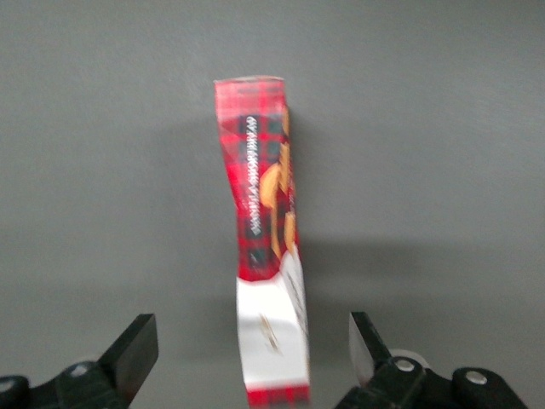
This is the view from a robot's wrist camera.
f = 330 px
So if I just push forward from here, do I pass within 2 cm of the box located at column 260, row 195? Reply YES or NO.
NO

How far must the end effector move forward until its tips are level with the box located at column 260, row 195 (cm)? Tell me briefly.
3.9 cm ahead.

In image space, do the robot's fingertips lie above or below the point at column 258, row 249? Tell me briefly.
The robot's fingertips appear below the point at column 258, row 249 in the image.

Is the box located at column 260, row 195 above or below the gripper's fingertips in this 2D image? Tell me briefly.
In the 2D image, the box located at column 260, row 195 is above the gripper's fingertips.

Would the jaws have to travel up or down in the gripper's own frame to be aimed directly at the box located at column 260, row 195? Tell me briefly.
Move up.

